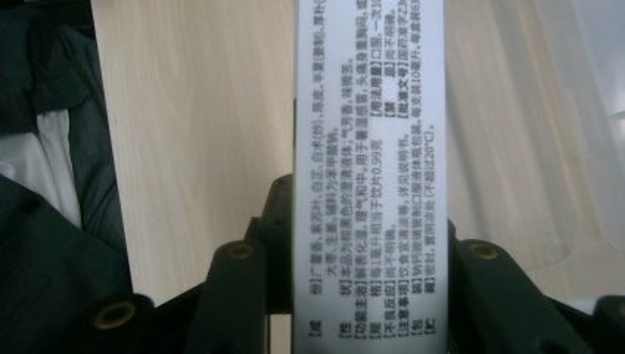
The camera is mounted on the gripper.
### Could you work out the distance between the dark sleeve at [44, 221] and the spot at pixel [460, 301]?
Options: 40 cm | 7 cm | 22 cm | 12 cm
40 cm

### Could you work out the distance between the spot at pixel [304, 275] and the spot at pixel [199, 59]?
Options: 100 cm | 14 cm | 52 cm | 27 cm
27 cm

### Could you work out the distance between the spot at pixel [46, 59] and the spot at pixel [217, 188]?
Options: 28 cm | 14 cm | 20 cm
28 cm

### Could you work out the distance between the spot at pixel [562, 244] and the spot at pixel [544, 146]?
Options: 5 cm | 1 cm | 2 cm | 9 cm
9 cm

### closest to cam between the spot at pixel [46, 59] and the spot at pixel [304, 275]?
Options: the spot at pixel [46, 59] | the spot at pixel [304, 275]
the spot at pixel [304, 275]

